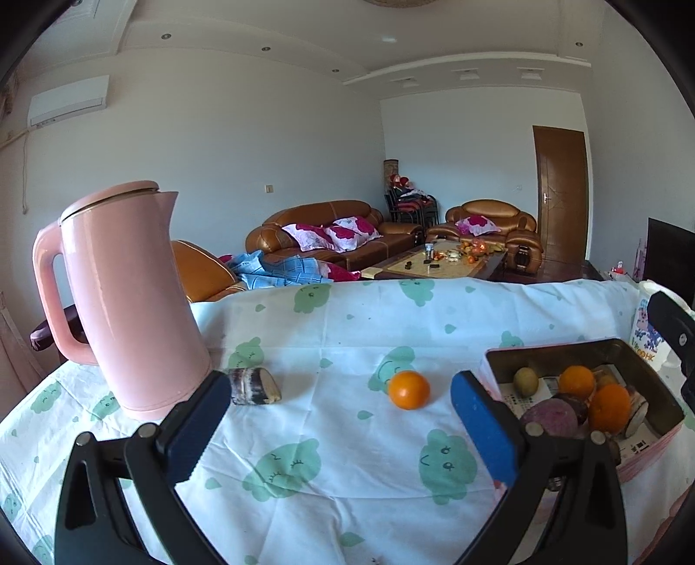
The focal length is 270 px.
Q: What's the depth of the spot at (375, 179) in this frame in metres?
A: 4.11
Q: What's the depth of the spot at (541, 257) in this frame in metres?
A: 2.48
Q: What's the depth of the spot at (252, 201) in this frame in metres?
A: 2.56
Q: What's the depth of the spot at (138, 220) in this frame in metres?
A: 0.18
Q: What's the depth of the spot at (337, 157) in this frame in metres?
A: 3.40
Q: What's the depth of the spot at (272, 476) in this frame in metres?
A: 0.16
